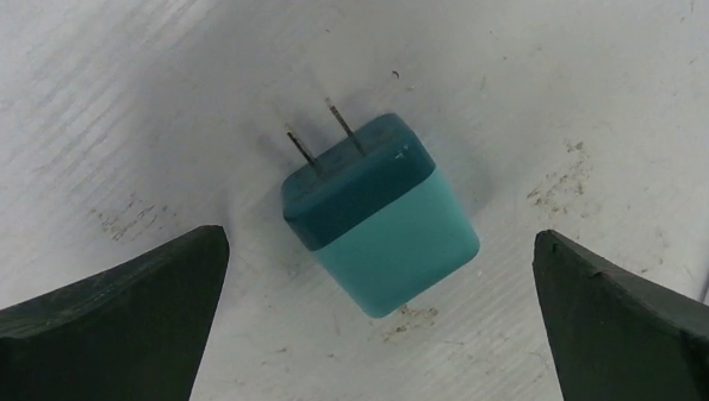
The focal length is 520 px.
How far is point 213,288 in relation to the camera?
14.8 centimetres

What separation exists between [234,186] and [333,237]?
3.8 cm

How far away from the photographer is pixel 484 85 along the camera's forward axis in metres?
0.153

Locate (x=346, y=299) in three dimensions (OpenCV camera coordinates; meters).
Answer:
(-0.002, 0.033, 0.176)

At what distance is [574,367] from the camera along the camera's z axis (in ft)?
0.376

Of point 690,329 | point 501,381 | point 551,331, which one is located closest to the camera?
point 690,329

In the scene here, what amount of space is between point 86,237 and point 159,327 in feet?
0.182

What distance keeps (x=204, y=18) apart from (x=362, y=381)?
0.437 feet

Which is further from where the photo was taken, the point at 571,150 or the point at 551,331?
the point at 571,150

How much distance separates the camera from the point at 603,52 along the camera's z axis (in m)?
0.154

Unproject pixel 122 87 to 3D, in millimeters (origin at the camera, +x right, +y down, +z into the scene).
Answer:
(-61, -30, 139)

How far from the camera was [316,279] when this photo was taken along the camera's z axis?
17.1 cm

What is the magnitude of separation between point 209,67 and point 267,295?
7.4 centimetres

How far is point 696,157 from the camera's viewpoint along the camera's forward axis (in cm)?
17.4

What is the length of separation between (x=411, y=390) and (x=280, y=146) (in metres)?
0.108

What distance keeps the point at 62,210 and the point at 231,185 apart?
46mm

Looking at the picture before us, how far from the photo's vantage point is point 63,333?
0.084 metres

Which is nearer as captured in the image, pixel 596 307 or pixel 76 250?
pixel 596 307

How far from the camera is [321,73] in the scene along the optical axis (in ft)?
0.476

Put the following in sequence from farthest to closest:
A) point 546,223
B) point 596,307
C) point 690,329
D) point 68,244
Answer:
point 546,223 > point 68,244 > point 596,307 > point 690,329

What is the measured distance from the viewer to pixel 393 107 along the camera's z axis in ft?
0.498

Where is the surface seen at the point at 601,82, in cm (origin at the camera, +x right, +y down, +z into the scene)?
(7.9, -3.8, 15.8)

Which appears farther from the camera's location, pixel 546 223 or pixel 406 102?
pixel 546 223
